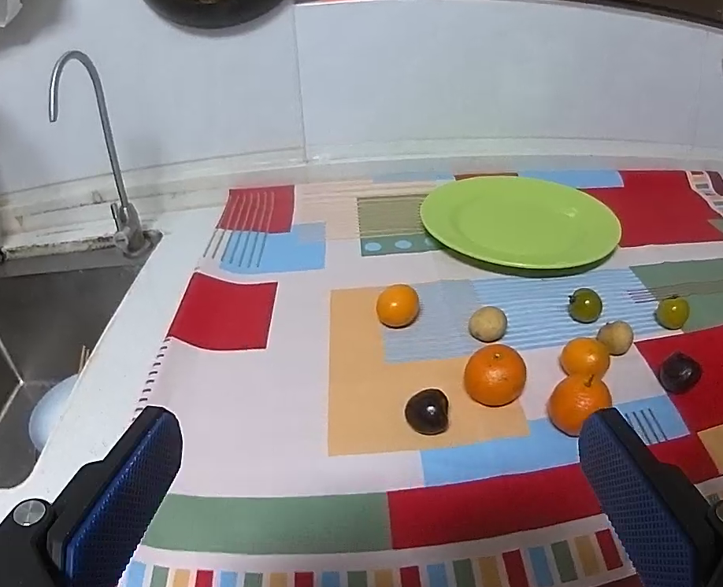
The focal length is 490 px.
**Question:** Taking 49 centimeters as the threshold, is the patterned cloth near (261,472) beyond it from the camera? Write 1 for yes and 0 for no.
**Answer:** 0

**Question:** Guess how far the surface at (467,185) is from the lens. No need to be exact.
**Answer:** About 57 centimeters

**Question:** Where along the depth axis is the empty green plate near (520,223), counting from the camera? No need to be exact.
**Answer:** About 51 centimeters

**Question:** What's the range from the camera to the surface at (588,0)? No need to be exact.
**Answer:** About 54 centimeters

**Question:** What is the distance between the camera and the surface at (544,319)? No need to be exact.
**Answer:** About 38 centimeters

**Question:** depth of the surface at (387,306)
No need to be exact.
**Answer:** About 37 centimeters

